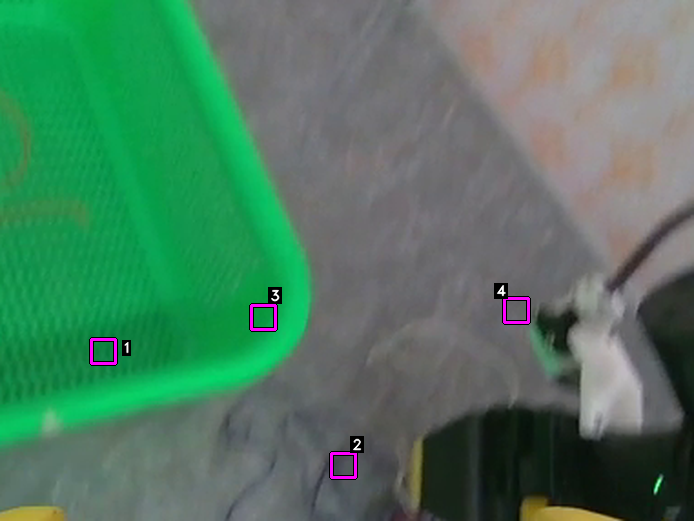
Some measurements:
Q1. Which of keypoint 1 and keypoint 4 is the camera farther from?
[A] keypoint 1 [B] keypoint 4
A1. [B]

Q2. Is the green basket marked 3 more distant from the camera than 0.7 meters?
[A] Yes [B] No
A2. [B]

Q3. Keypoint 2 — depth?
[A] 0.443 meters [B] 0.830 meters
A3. [A]

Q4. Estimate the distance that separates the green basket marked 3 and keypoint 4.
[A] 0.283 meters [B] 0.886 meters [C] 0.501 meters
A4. [A]

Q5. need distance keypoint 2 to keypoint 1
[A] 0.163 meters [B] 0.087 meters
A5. [A]

